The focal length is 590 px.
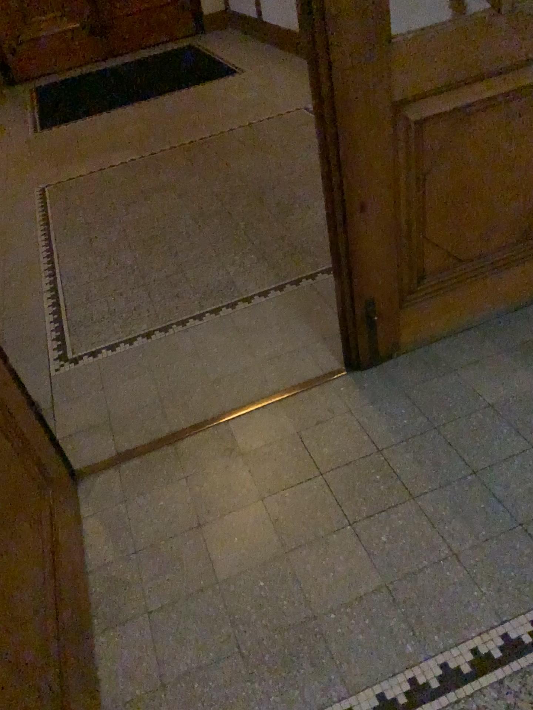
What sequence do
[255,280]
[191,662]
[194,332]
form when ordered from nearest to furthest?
[191,662] < [194,332] < [255,280]

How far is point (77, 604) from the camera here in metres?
1.46

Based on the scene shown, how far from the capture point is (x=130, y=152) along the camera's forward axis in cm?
466

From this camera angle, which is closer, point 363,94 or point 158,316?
point 363,94

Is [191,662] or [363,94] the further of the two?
[363,94]

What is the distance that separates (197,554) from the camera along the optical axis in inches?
66.0

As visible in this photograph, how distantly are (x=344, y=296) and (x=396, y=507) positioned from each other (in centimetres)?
70

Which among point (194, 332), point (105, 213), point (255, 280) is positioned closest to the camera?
point (194, 332)

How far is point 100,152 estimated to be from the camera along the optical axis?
4809mm

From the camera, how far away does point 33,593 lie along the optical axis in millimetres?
1235

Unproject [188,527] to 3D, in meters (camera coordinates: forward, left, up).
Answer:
(1.76, 0.23, -0.54)

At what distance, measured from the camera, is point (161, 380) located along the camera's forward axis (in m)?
2.33

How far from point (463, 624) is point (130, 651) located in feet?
2.71

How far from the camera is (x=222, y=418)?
210 cm

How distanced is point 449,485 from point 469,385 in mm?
424

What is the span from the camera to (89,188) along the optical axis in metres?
4.16

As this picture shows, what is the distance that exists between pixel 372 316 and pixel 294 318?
0.51 meters

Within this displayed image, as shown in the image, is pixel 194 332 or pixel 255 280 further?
pixel 255 280

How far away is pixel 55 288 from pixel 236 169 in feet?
5.02

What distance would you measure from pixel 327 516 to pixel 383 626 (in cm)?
35

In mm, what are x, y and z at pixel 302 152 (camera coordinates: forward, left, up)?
(3977, -253, 1321)

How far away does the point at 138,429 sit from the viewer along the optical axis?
6.97 ft

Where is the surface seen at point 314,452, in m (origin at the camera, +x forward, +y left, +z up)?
(1.90, -0.16, -0.34)
